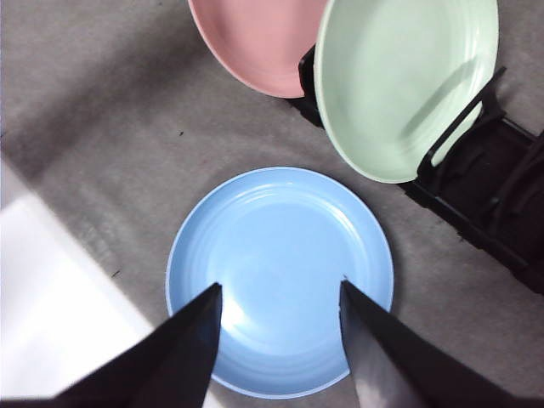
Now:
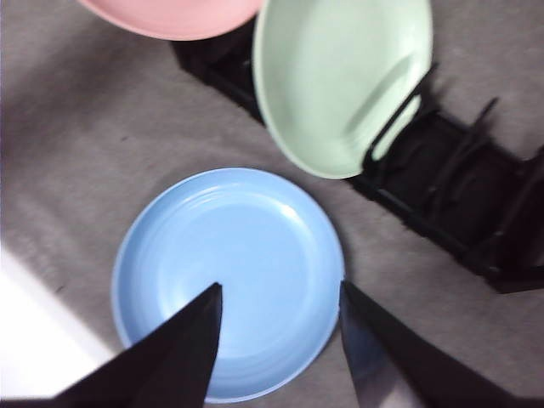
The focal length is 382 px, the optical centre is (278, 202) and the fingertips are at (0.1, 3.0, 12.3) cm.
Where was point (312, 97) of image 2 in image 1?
[369, 98]
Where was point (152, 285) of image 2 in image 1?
[202, 276]
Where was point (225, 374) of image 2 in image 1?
[267, 370]
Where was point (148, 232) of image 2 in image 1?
[200, 225]
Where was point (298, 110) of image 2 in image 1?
[354, 112]
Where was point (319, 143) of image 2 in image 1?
[373, 145]
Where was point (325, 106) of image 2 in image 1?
[382, 109]
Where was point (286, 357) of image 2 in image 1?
[329, 360]
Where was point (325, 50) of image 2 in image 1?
[385, 51]
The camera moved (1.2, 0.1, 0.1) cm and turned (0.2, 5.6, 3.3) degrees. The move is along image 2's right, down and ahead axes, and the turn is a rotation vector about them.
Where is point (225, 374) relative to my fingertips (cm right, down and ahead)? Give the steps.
Same point in image 1: (267, 370)
Lens distortion: small
Corrected for the turn = (267, 370) rotated by (-0.2, -5.6, -3.3) degrees = (239, 374)
Disparity in x = 239 − 225 = 14 px
Pixels from centre = 239 − 278 = -39 px
Depth = (focal length × move right − pixels from centre × move ahead) ÷ disparity = (382 × 1.2 − (-39) × 0.1) ÷ 14 = (458.4 − (-3.9)) ÷ 14 = 462.3 ÷ 14 = 33.0 cm
Right of the camera ≈ -4.5 cm
Down from the camera ≈ 14.7 cm
Offset = (right, down, depth) − fingertips = (-4.5, 14.7, 33.0) − (0.1, 3.0, 12.3) = (-4.6, 11.7, 20.7) cm
Between the fingers? no
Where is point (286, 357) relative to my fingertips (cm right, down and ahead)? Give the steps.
Same point in image 1: (329, 360)
Lens distortion: small
Corrected for the turn = (329, 360) rotated by (-0.2, -5.6, -3.3) degrees = (300, 358)
Disparity in x = 300 − 286 = 14 px
Pixels from centre = 300 − 278 = 22 px
Depth = (focal length × move right − pixels from centre × move ahead) ÷ disparity = (382 × 1.2 − 22 × 0.1) ÷ 14 = (458.4 − 2.2) ÷ 14 = 456.2 ÷ 14 = 32.6 cm
Right of the camera ≈ 0.6 cm
Down from the camera ≈ 13.1 cm
Offset = (right, down, depth) − fingertips = (0.6, 13.1, 32.6) − (0.1, 3.0, 12.3) = (0.5, 10.1, 20.3) cm
Between the fingers? no
